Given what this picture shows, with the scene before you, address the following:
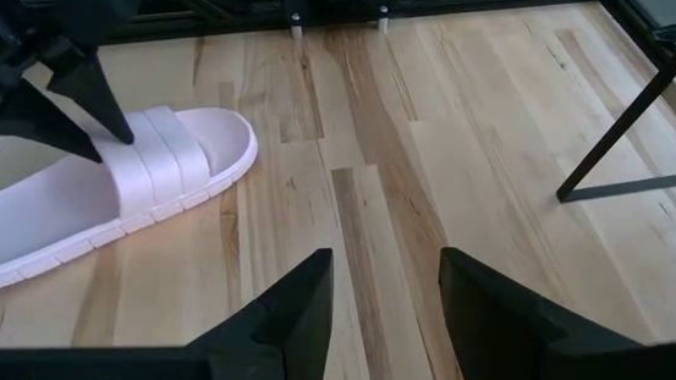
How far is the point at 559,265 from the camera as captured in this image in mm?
321

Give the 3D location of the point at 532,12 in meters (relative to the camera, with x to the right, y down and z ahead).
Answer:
(0.255, -0.232, 0.508)

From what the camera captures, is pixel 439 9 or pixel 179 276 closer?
pixel 179 276

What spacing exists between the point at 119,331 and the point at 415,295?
0.225 m

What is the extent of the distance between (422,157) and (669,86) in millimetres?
195

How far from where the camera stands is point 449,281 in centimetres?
9.6

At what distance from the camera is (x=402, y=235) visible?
0.338 m

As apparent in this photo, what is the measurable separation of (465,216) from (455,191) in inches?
1.07

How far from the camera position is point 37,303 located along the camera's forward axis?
0.308 meters

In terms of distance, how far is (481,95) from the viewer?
427 millimetres

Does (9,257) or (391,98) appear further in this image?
(391,98)

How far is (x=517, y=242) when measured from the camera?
333mm

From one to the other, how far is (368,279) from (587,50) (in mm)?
398

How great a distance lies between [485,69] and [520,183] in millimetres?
158

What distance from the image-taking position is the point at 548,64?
0.455 meters

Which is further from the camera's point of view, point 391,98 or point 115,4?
point 391,98

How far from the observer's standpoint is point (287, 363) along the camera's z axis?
2.31 inches

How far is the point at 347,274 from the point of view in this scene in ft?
1.048

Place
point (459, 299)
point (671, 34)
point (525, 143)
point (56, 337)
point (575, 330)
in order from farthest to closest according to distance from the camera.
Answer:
point (671, 34) > point (525, 143) > point (56, 337) > point (459, 299) > point (575, 330)

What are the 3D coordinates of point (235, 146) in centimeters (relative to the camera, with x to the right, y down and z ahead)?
(-9.2, -3.9, 36.1)

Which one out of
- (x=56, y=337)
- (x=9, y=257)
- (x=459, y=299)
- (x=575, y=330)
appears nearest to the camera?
(x=575, y=330)

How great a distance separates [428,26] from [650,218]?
0.323m

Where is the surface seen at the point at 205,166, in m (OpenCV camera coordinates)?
(-0.109, -0.019, 0.333)
